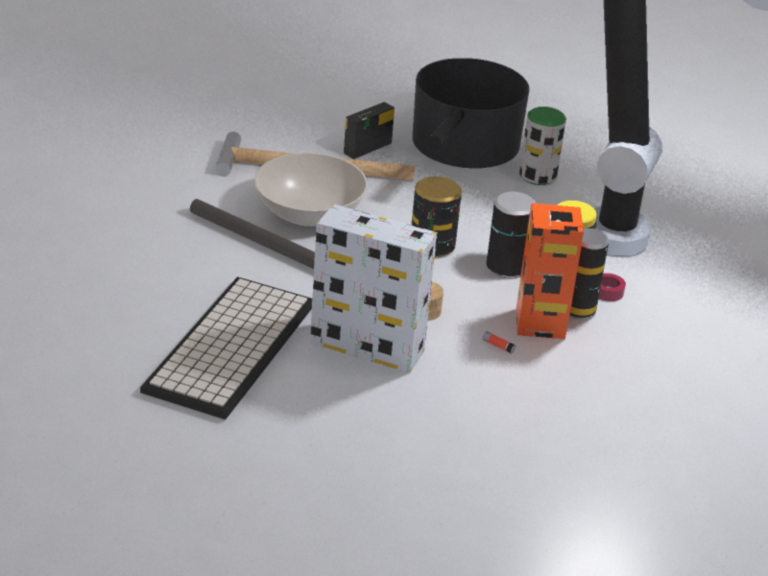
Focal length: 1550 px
From the box at <372, 287>, how far is the can at <542, 145>?
0.60 m
Measure how much further back the can at <542, 145> is relative to the box at <372, 287>.
0.47 m
depth check: the pot at <466, 127> vs the point at <394, 274>, which is farther
the pot at <466, 127>
Could you estimate how far the point at <521, 129> is from the camera?
2.73 m
